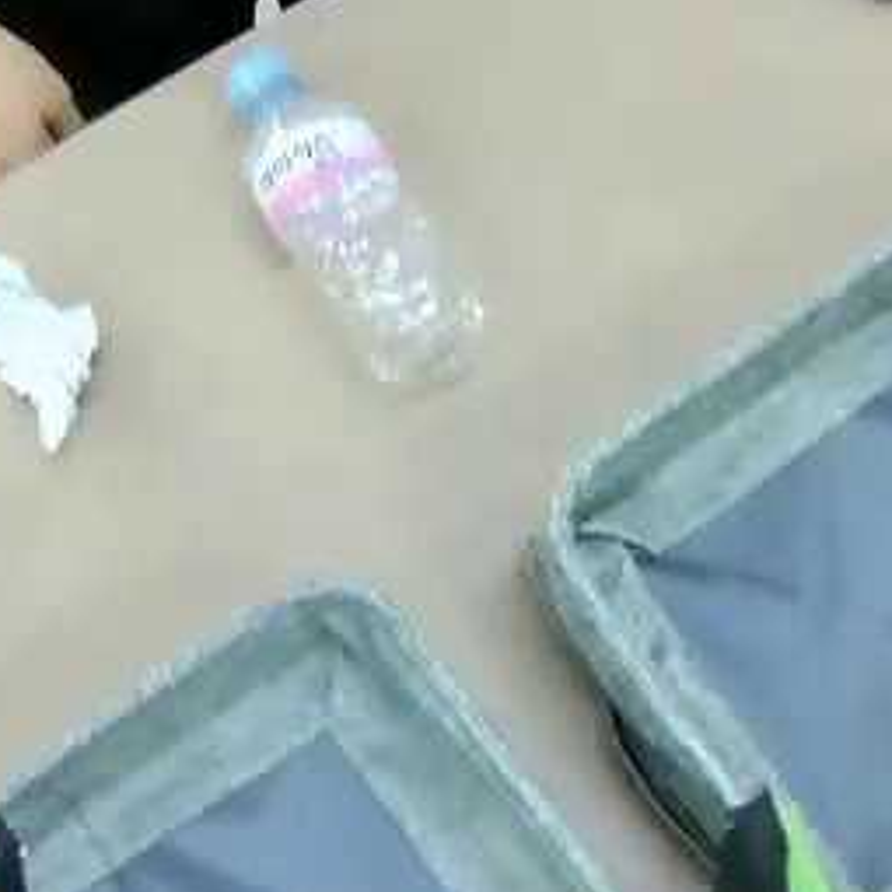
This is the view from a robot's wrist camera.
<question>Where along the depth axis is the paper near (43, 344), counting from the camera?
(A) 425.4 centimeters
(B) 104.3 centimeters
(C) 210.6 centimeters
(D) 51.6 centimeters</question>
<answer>D</answer>
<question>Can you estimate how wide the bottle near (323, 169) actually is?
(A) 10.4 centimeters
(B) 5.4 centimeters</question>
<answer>B</answer>
